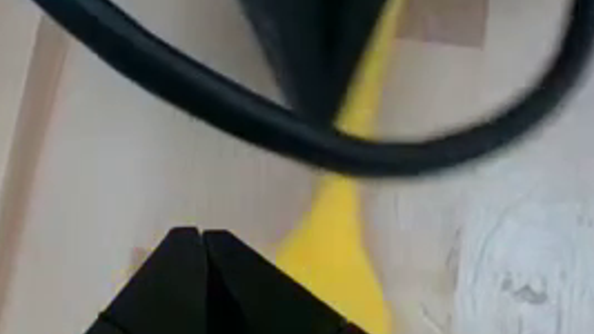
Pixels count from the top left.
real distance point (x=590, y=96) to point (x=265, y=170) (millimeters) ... 91
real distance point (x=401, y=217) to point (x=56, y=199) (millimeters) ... 100
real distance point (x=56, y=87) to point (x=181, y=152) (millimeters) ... 45
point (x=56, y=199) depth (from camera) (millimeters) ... 210
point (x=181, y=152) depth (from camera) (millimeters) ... 214
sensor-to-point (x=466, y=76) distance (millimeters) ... 221
